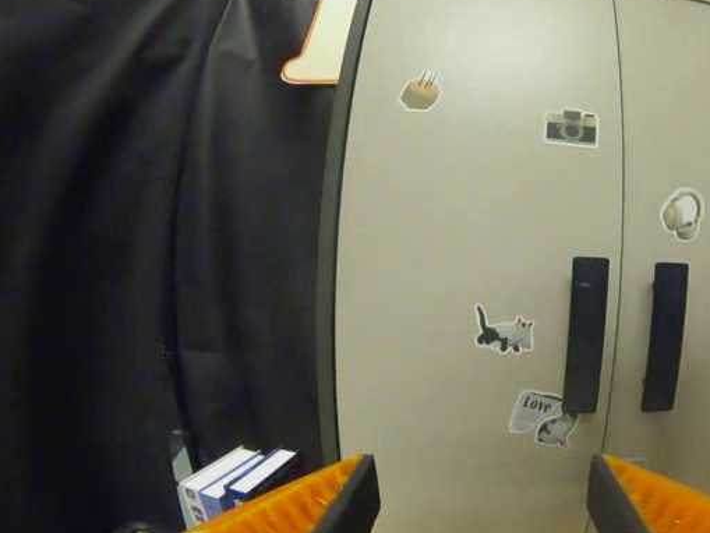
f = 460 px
The depth of the grey cabinet near column 490, row 216 is 35.5cm.
Looking through the camera, the point at column 328, row 311 is about 39.7cm away.
The scene depth at the point at column 684, row 7 is 29.4cm.
The photo places the point at column 244, row 438 at a depth of 85.0cm.
Measured in 3D, the distance from the point at column 328, row 311 to the grey cabinet near column 490, row 216 is 16.9cm.
The real-world distance between the point at column 622, row 249 and the point at column 522, row 110 is approximately 16.4cm.
Measured from the camera, the point at column 522, row 110 is 34.7cm away.
The depth of the point at column 501, row 398 is 35.5cm.
